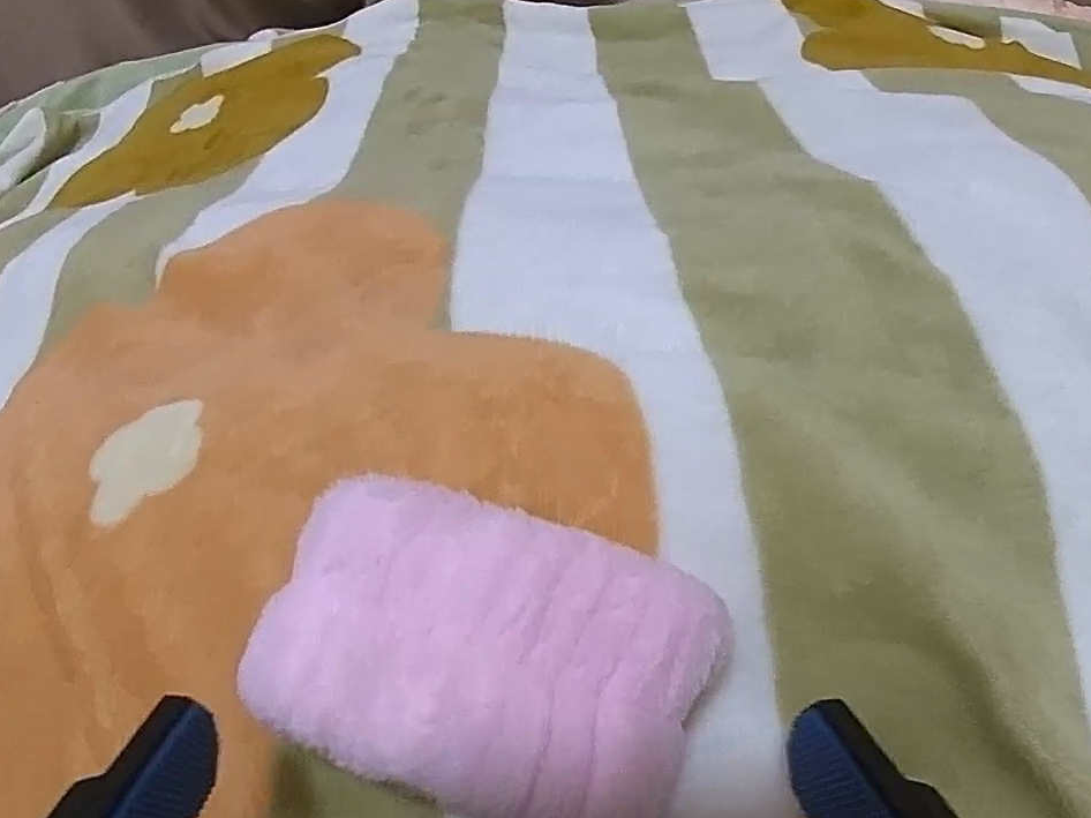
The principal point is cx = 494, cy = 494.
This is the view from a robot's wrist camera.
Using the camera axes x right, y down, z forward, what are the x, y, z coordinates of the fluffy pink roll in cm? Answer: (-0.2, 2.3, 10.9)
